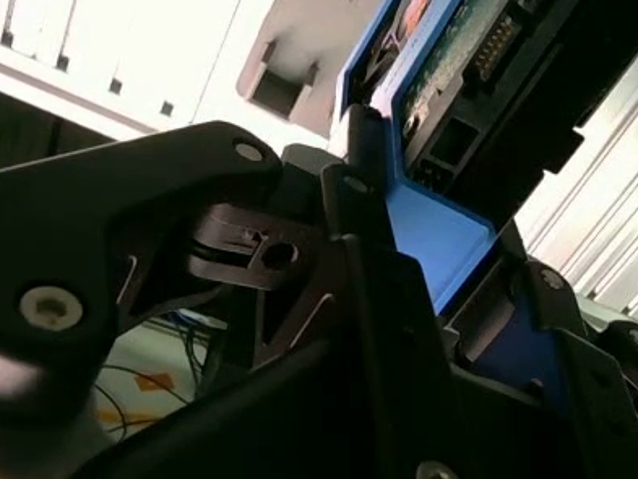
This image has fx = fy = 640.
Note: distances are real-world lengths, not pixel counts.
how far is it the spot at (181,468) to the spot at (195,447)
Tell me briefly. It comes to 3 mm.
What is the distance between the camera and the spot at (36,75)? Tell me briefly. Looks like 487 mm.
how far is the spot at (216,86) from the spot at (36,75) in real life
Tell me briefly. 132 mm
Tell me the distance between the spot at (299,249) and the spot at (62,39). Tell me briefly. Roughly 427 mm.
